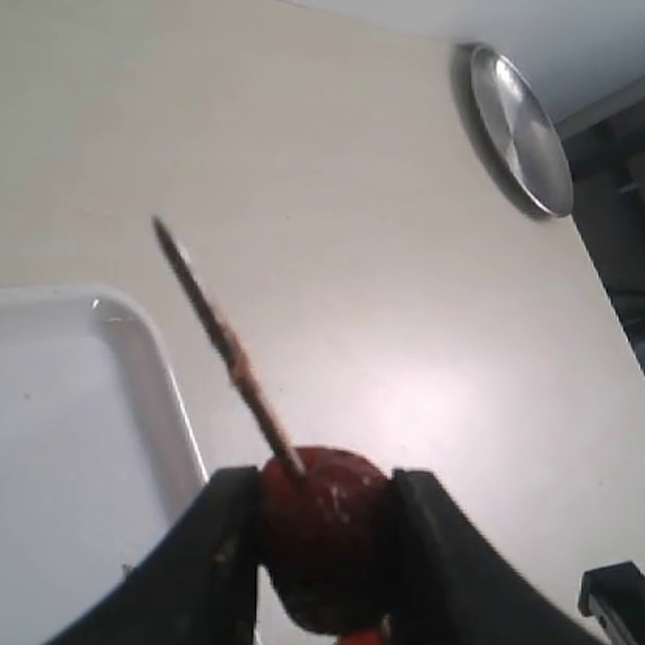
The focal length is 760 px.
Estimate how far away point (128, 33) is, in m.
0.400
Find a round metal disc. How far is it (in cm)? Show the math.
Location: (516, 122)
Edge pixels: (474, 50), (568, 214)
Apparent span = √((568 − 474)² + (214 − 50)²) = 189 px
Real span ≈ 19.9 cm
Distance = focal length × real span / apparent span = 760 × 19.9 / 189 = 80.0 cm
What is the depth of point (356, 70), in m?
0.588
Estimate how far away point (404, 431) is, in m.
0.463
